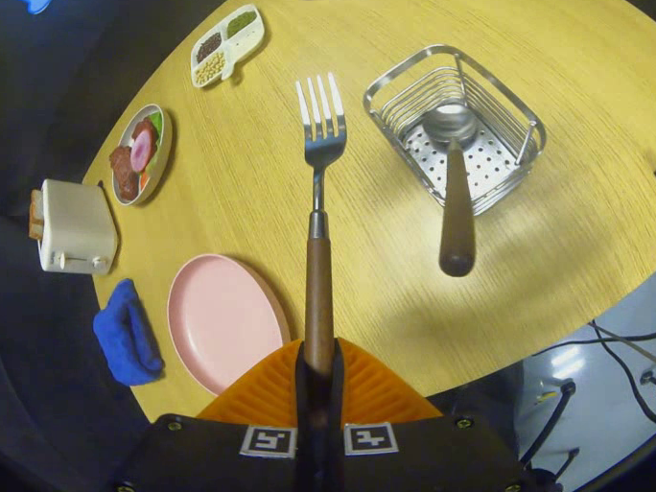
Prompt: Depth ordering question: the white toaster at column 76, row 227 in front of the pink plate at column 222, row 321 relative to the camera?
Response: nope

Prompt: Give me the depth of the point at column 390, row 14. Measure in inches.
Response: Approximately 10.7 inches.

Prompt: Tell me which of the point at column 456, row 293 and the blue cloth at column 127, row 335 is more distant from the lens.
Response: The blue cloth at column 127, row 335.

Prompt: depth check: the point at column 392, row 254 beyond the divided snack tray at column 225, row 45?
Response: nope

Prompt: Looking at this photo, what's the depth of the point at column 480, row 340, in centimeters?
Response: It's 21.9 centimeters away.

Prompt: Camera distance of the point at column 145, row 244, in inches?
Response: About 18.1 inches.

